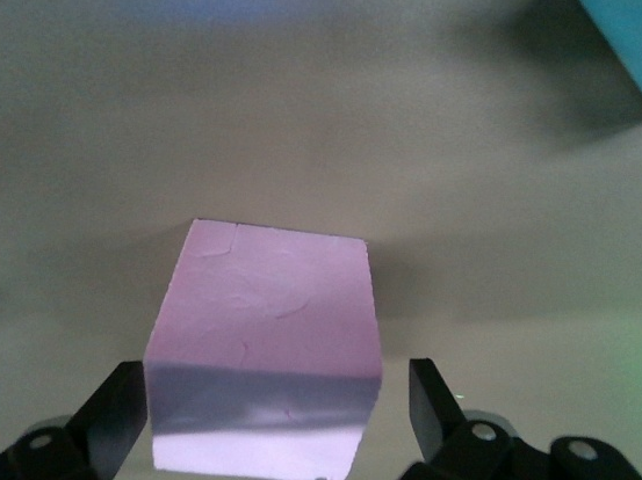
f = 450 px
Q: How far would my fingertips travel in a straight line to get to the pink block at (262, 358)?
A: 52 mm
